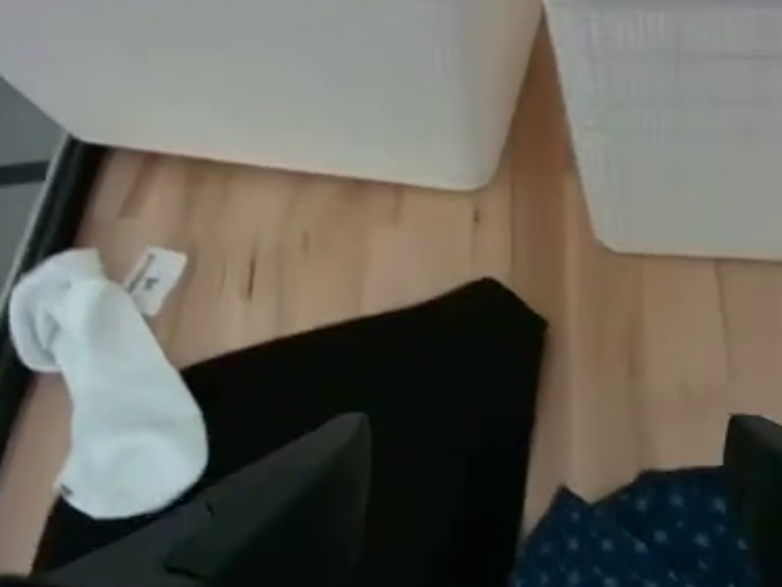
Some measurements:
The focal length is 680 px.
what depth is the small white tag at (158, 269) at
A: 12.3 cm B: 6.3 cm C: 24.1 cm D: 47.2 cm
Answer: D
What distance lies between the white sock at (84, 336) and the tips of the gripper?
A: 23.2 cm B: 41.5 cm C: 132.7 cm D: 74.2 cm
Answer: B
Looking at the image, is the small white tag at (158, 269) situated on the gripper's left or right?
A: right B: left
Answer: B
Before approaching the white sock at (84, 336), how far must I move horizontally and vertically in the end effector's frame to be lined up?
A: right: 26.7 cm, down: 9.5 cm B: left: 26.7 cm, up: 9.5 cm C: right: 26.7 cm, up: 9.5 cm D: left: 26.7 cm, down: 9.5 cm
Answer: D
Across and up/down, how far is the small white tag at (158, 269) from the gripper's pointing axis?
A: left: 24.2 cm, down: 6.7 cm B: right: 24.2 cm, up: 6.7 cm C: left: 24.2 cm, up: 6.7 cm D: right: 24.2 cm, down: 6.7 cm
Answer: A
